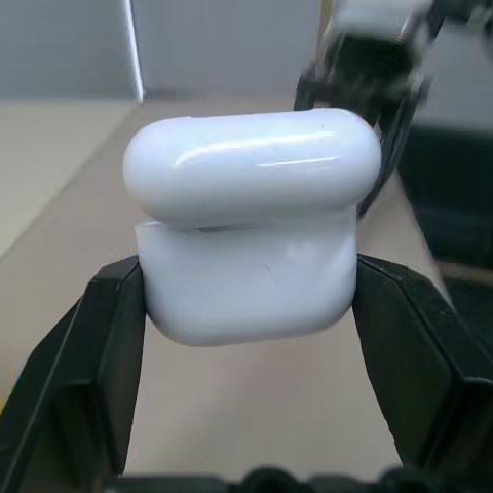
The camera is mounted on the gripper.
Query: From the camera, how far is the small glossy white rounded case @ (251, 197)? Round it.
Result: Estimated at 3in.
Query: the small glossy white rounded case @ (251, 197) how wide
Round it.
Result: The small glossy white rounded case @ (251, 197): about 2in.
